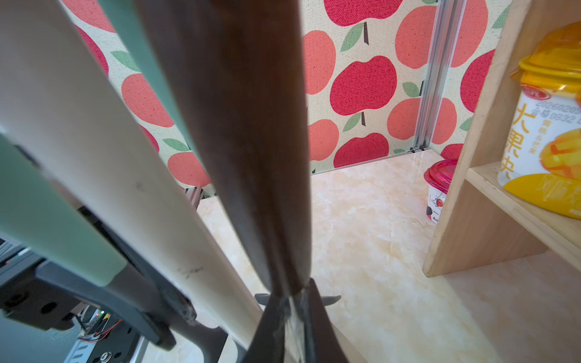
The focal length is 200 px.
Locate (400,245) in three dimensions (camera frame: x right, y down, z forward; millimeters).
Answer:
(210, 127, 393)

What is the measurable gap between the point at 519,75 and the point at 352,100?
1.421 feet

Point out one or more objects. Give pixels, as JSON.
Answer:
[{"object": "dark brown-handled utensil", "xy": [245, 125]}]

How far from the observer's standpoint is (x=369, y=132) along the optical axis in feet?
2.070

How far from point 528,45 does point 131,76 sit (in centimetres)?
65.6

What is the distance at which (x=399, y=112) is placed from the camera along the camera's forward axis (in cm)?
60.9

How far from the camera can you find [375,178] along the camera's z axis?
54.9 centimetres

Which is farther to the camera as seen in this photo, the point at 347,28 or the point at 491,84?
the point at 347,28

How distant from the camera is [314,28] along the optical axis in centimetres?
46.4

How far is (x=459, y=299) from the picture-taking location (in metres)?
0.311

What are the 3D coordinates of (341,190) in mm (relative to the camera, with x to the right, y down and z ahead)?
(131, 38, 539)

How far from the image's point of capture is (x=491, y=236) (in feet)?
0.963

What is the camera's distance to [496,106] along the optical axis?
0.181 metres

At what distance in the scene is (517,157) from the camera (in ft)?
0.549

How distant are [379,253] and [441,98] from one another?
45.2 cm

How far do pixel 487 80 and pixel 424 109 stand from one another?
18.93 inches

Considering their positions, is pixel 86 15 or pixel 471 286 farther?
pixel 86 15

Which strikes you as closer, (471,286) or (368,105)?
(471,286)
